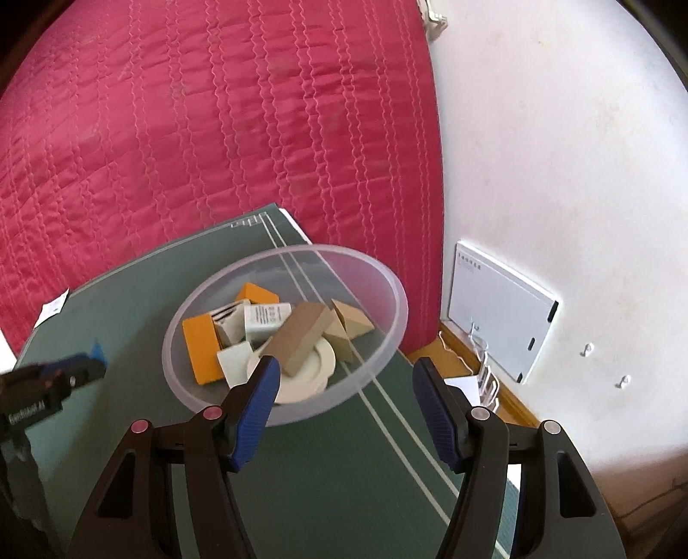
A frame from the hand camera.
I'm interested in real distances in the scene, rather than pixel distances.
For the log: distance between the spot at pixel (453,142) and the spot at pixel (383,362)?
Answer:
74.8 cm
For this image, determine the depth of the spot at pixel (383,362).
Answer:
16.6 cm
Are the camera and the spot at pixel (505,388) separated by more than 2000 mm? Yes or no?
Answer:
no
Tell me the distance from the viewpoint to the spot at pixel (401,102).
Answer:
56.8 cm
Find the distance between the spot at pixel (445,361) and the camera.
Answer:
100.3 cm
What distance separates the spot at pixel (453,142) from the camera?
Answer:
65.0 cm
